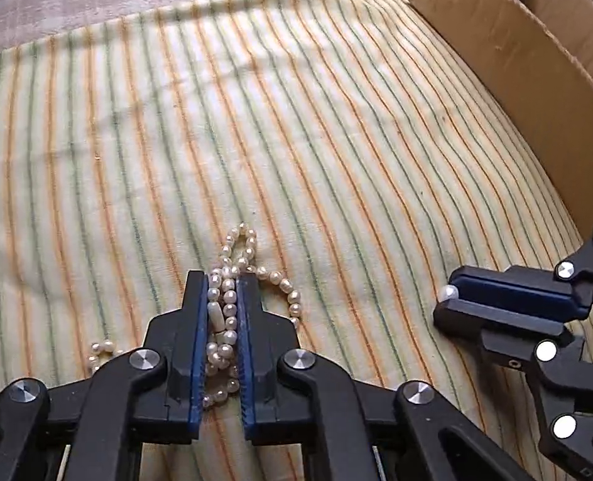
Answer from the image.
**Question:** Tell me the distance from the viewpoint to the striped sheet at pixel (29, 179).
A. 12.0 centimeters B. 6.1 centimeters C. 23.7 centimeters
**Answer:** A.

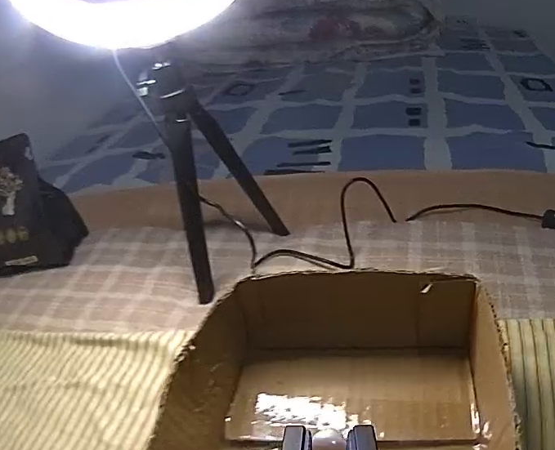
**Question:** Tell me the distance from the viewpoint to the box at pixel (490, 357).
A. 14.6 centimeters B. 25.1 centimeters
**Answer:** B.

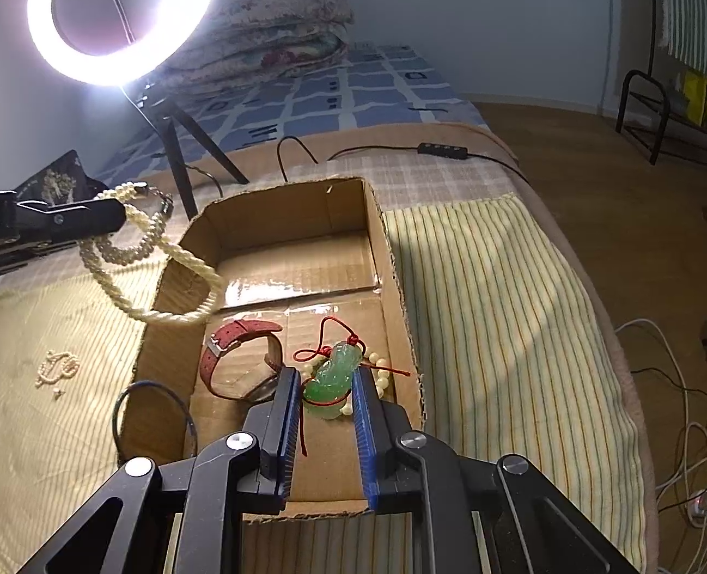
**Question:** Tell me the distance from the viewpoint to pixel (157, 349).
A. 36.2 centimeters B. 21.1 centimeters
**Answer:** B.

